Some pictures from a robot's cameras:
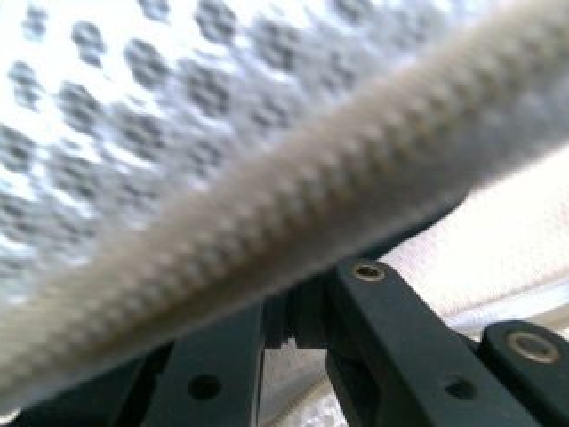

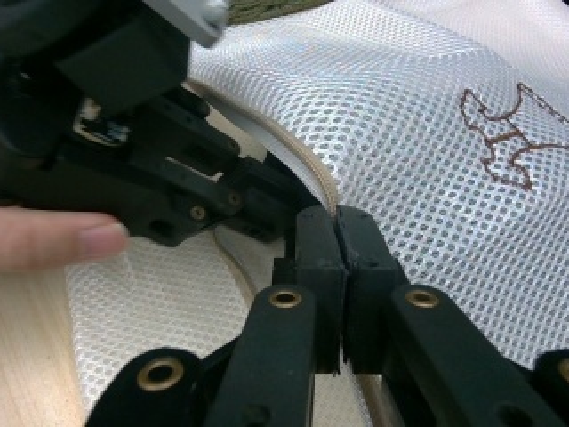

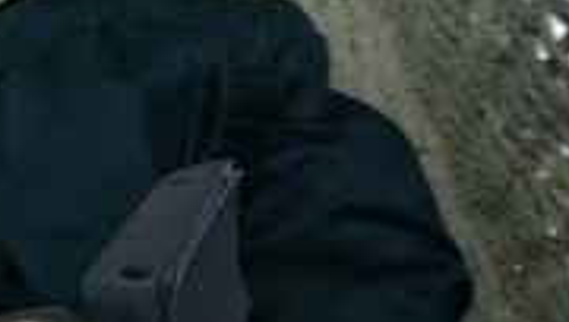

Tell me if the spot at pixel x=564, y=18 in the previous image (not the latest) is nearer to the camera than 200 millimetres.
no

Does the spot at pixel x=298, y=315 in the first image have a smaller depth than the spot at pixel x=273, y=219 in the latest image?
yes

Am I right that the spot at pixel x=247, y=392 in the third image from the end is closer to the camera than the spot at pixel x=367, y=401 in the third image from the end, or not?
yes

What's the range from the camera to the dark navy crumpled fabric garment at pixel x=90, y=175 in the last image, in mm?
170

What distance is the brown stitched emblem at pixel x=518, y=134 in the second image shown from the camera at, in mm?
180

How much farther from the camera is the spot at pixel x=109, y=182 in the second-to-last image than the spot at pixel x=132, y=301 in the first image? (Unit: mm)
46

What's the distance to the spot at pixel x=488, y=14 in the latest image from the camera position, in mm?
192

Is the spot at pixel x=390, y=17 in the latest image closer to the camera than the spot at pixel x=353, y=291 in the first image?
no

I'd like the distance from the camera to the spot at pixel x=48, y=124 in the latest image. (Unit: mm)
177

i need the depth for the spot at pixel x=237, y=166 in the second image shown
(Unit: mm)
168

